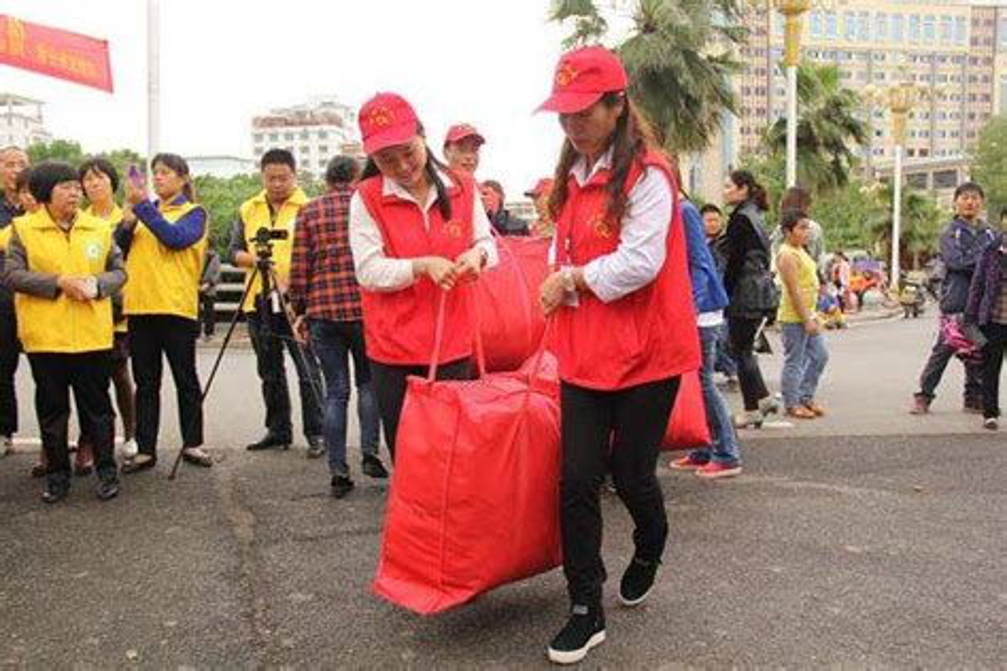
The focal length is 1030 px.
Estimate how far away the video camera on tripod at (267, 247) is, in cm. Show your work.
Edges: (265, 226), (265, 269)
True span ≈ 24.4 cm
Span in pixels = 269 - 226 = 43 px
Depth = focal length × true span / span in pixels = 1030 × 24.4 / 43 = 584.5 cm
